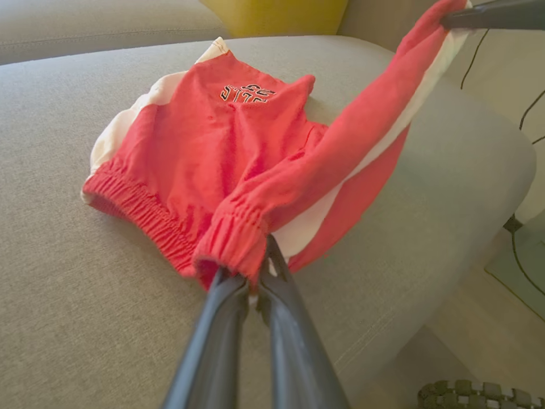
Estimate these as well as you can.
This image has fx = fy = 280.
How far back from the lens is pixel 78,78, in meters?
About 0.298 meters.

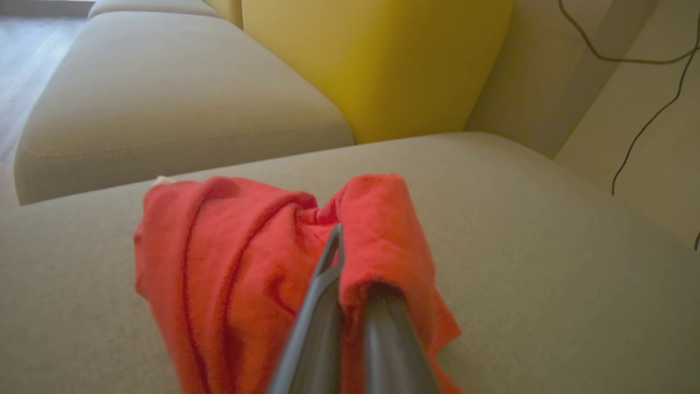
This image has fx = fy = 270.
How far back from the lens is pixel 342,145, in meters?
About 0.585 meters.

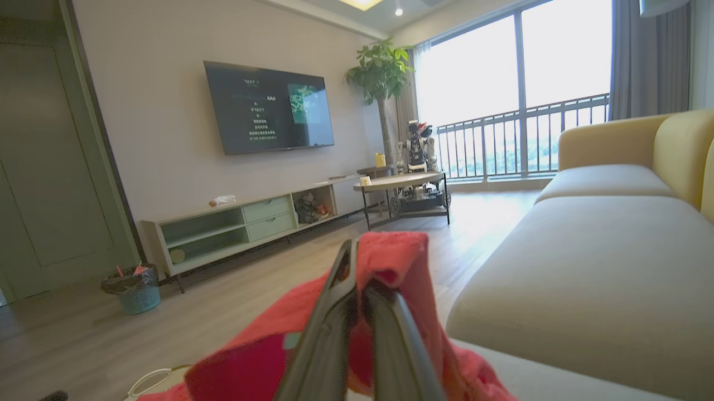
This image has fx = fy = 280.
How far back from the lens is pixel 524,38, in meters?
About 3.164 meters.

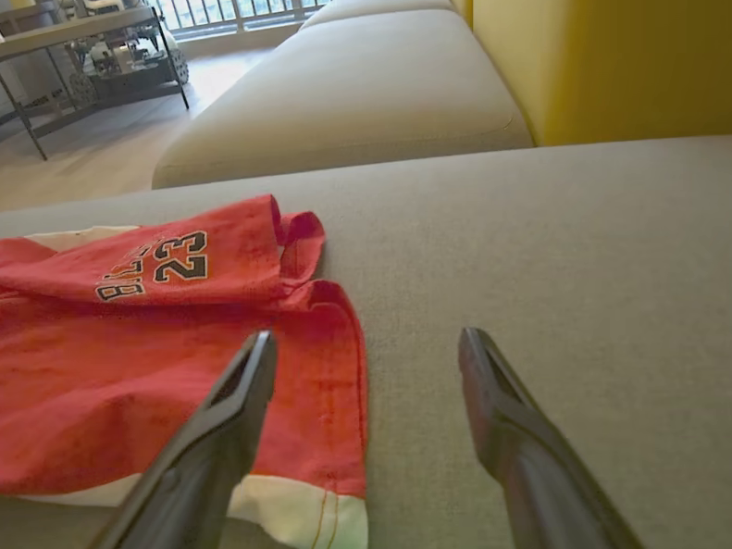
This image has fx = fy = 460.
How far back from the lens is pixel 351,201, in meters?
About 0.369 meters.

